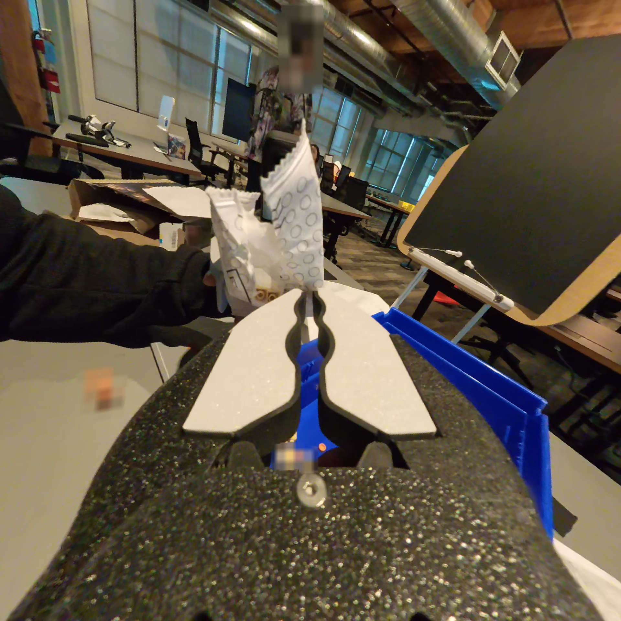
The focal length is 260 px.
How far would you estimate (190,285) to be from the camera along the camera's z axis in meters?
0.285

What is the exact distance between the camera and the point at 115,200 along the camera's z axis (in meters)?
0.593

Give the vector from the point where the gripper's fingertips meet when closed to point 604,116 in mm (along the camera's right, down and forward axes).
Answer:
(426, -271, 234)

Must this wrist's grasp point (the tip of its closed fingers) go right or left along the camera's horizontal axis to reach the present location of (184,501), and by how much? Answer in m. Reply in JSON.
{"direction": "left", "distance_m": 0.023}

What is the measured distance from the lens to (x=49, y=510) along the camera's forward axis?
18.2 cm

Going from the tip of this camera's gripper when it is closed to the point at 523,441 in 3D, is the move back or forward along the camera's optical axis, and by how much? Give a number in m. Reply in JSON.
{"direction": "forward", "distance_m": 0.124}

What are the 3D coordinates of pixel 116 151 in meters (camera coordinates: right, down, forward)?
(-1.161, -0.948, 1.557)

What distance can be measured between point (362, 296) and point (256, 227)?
16.45 inches

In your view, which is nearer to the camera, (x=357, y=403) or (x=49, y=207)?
(x=357, y=403)

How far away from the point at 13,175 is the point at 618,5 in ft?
18.821

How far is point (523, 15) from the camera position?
3.356 meters

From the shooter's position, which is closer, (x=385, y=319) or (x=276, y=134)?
(x=276, y=134)

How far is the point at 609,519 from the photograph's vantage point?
31.4 cm

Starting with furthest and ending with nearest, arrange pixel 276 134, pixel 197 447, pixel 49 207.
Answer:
pixel 49 207 → pixel 276 134 → pixel 197 447

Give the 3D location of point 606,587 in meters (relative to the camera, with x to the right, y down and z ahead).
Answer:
(0.239, 0.223, 0.210)

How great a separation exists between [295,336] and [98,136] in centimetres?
234.5

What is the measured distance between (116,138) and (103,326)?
2240 mm

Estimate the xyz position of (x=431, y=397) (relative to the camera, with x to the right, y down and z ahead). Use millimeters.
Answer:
(34, 24, 73)

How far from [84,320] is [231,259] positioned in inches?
8.80

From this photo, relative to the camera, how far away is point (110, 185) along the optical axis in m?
0.562

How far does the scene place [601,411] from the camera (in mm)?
1970

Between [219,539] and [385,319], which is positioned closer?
[219,539]

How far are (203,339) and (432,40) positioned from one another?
4.505 meters

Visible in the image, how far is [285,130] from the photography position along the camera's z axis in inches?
67.22

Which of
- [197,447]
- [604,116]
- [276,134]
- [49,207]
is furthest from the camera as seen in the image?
[49,207]

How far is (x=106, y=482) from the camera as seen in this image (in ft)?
0.175

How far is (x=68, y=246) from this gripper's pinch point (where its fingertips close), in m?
0.249
